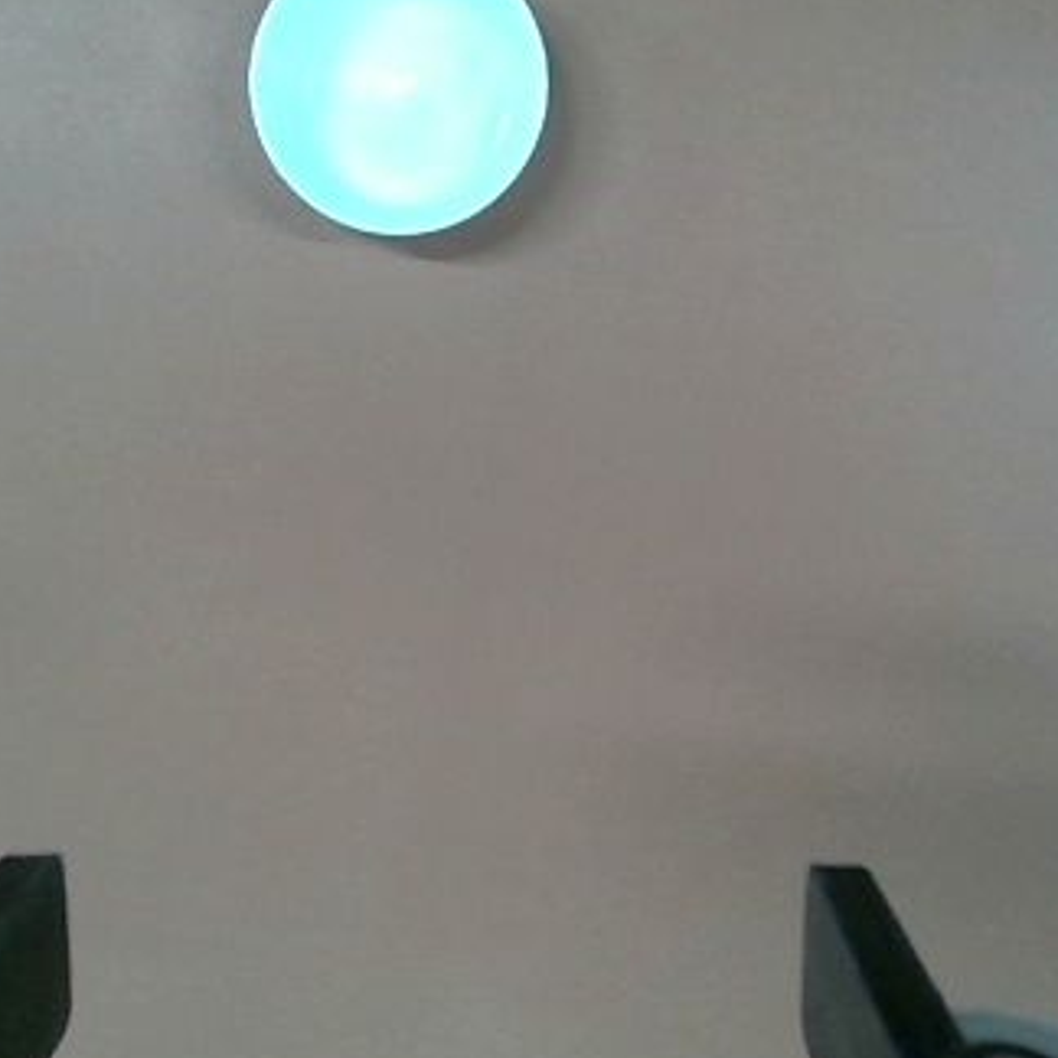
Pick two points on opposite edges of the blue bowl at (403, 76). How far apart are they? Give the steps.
Physical size ≈ 12.0 cm
Edges: (249, 81), (546, 81)
Apparent size = 546 − 249 = 297 px
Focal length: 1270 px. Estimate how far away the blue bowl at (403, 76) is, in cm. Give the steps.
Distance from the camera = focal length × physical size / apparent size = 1270 × 12.0 / 297 = 51.3 cm
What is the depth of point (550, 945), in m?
0.583
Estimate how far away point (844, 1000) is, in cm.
12.7
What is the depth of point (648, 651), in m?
0.567
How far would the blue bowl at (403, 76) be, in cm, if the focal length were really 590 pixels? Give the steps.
Distance from the camera = focal length × physical size / apparent size = 590 × 12.0 / 297 = 23.8 cm
